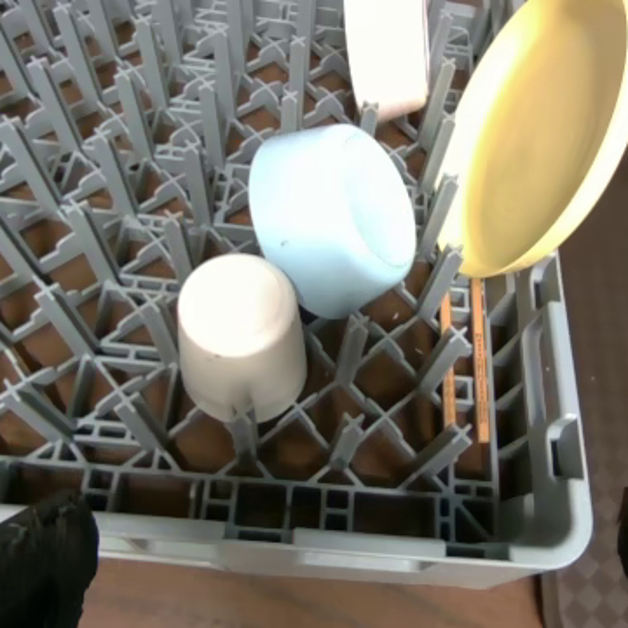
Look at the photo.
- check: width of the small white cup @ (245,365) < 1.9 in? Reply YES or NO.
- NO
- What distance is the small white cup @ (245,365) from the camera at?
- 0.274 m
